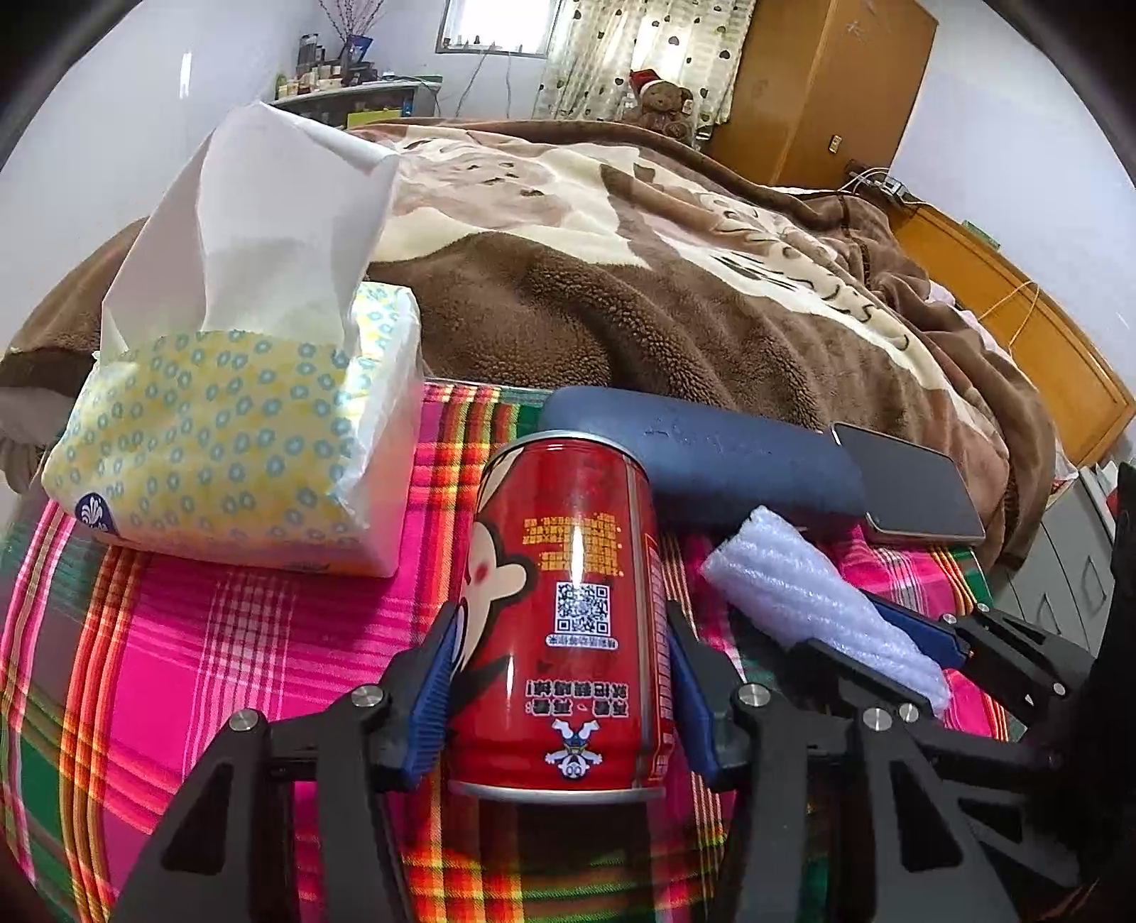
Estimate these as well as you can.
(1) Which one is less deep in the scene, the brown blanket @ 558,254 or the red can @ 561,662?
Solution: the red can
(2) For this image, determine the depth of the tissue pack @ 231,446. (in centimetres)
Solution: 8.5 cm
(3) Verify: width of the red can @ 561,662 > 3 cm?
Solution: yep
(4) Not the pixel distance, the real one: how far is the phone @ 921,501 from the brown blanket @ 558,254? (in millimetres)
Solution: 298 mm
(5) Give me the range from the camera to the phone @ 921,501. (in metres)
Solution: 0.192 m
